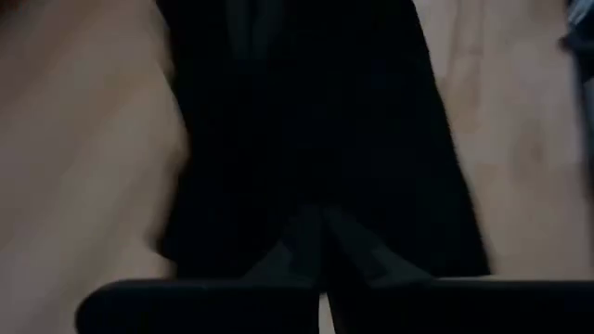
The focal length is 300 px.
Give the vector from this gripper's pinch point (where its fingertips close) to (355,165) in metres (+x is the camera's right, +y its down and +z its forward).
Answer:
(0.050, -0.023, 0.216)

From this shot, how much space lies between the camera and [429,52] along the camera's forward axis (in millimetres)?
419

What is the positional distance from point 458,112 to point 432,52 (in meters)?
0.10

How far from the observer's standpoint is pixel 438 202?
1.057ft

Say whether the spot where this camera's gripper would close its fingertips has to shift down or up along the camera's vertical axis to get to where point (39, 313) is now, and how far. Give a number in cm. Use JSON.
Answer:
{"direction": "down", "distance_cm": 9.4}

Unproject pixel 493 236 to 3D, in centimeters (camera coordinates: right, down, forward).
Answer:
(20.7, 7.1, 31.7)

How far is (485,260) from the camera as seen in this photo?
11.93 inches

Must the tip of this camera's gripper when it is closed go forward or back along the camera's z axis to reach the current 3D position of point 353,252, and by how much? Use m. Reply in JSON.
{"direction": "back", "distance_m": 0.039}

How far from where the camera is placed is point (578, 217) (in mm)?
342

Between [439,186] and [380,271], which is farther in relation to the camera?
[439,186]

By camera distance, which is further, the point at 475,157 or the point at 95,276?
the point at 475,157

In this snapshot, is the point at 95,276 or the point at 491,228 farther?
the point at 491,228

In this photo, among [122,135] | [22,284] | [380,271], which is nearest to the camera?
[380,271]

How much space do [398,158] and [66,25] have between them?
417 millimetres

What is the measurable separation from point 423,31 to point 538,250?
1.052 feet

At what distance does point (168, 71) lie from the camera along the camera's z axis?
1.130 feet

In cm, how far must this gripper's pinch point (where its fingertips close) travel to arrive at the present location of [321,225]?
2.0

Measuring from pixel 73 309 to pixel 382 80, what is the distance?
39.3cm

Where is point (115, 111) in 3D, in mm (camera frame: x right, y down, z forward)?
(-194, -61, 315)

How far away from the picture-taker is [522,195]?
1.126 feet

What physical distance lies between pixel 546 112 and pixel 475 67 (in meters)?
0.11

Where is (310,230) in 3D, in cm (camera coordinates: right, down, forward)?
(0.3, 1.7, 8.4)

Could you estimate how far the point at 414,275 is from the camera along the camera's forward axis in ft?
0.20

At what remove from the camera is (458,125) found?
14.66 inches

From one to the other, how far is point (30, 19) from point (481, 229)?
0.56 metres

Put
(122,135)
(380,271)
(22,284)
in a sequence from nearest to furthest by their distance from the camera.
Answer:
(380,271) → (22,284) → (122,135)

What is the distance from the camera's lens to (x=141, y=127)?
0.31 metres
